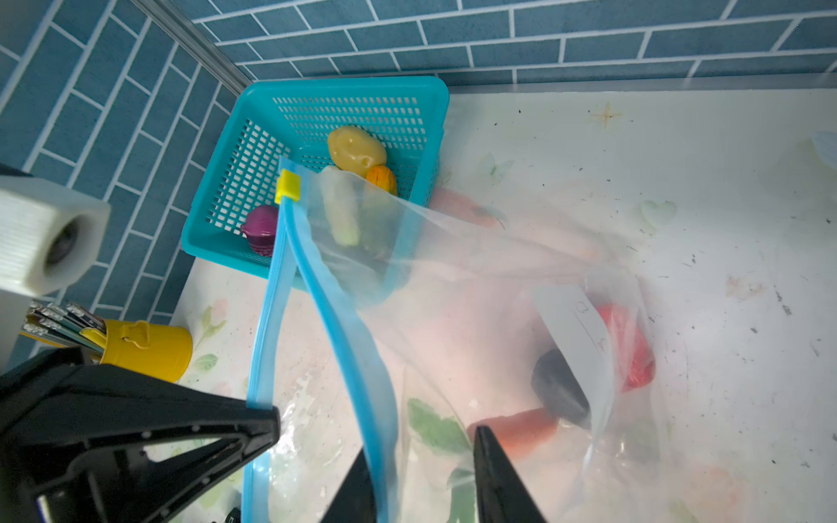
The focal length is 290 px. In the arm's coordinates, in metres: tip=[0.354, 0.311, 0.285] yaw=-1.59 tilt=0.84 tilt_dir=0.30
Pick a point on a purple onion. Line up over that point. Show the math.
Purple onion: at (263, 219)
Spot straight below the gripper: (501, 395)
Gap right in the image ~ -0.325 m
Gap up in the image ~ 0.232 m
Image right, in the arm's axes = (cos(yaw), sin(yaw)) = (cos(-1.59), sin(-1.59)) = (-0.019, -1.000)
Image up, in the arm's axes = (-sin(yaw), cos(yaw)) = (1.000, -0.019)
Move = gap right * image right + gap up * image up = -0.325 * (-0.019, -1.000) + 0.232 * (1.000, -0.019) = (0.238, 0.321) m
Target = tip + move = (0.354, 0.311) + (0.238, 0.321) = (0.592, 0.632) m
Length of the move = sqrt(0.238**2 + 0.321**2) = 0.400 m
Lined up before the move (within 0.02 m)? 0.400 >= 0.02, so no
